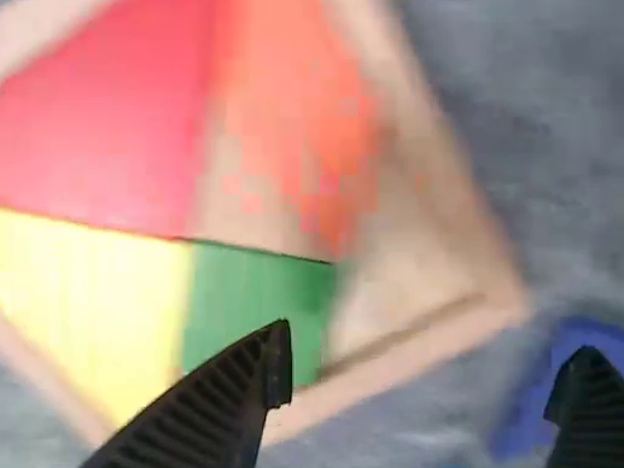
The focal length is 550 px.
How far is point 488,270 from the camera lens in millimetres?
132

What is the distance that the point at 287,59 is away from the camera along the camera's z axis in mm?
119

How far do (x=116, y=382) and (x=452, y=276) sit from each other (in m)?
0.096

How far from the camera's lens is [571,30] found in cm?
11.8

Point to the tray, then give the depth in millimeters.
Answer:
[417,356], 143 millimeters

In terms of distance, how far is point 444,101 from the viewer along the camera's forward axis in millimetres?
124

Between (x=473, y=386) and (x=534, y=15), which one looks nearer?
(x=534, y=15)

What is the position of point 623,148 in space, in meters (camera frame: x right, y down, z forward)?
(0.071, -0.019, 0.126)

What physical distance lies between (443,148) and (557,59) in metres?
0.030

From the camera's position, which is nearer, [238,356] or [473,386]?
[238,356]

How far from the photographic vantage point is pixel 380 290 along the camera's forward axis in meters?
0.140

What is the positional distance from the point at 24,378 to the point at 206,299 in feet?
0.208

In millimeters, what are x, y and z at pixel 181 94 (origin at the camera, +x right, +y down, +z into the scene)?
(-29, -31, 125)

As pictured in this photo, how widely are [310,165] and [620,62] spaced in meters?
0.071

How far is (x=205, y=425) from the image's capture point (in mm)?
92

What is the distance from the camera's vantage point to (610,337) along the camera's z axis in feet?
0.448

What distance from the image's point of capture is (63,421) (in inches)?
6.50
